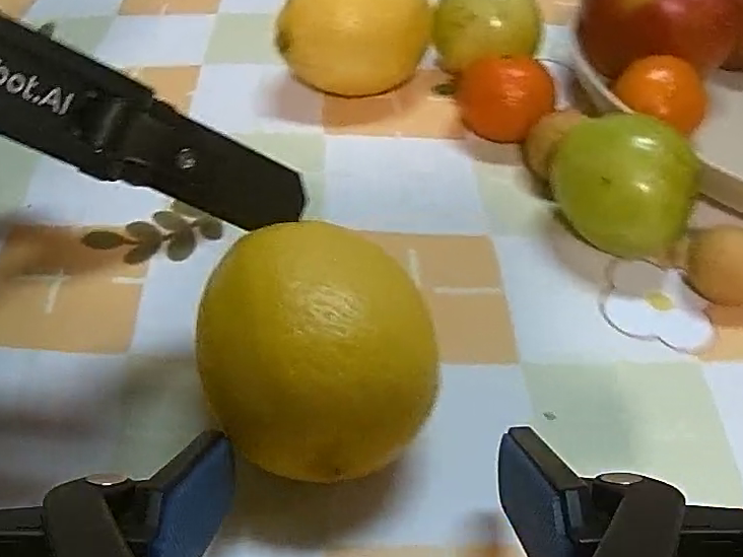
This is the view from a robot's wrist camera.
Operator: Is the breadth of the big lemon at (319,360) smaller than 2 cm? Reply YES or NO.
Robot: NO
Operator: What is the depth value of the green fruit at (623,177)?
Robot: 21.6 cm
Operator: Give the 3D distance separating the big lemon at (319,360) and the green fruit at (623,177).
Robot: 12.9 cm
